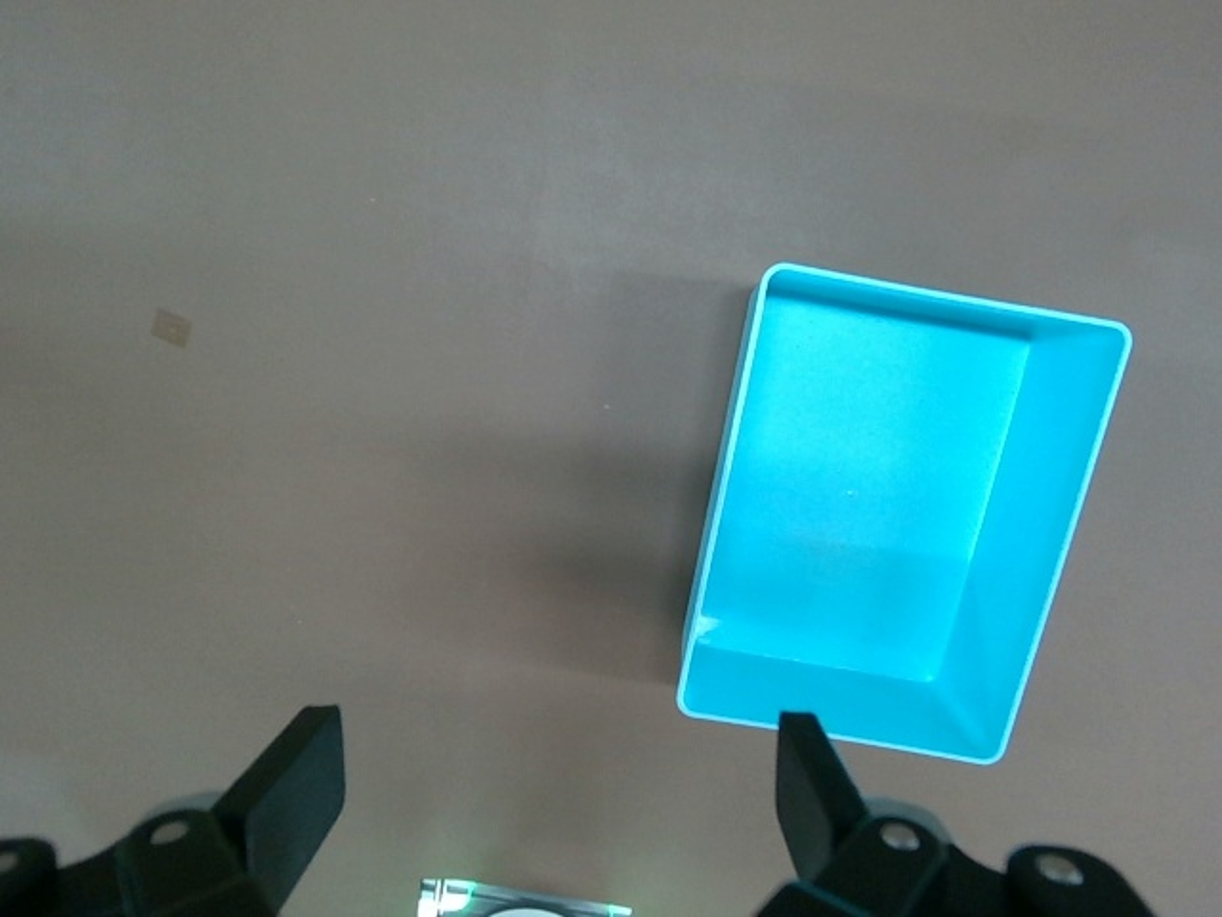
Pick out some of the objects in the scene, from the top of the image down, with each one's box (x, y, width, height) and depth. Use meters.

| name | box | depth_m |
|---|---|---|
| blue plastic bin | [678, 264, 452, 500] | 0.593 |
| small brown square | [153, 309, 38, 39] | 0.583 |

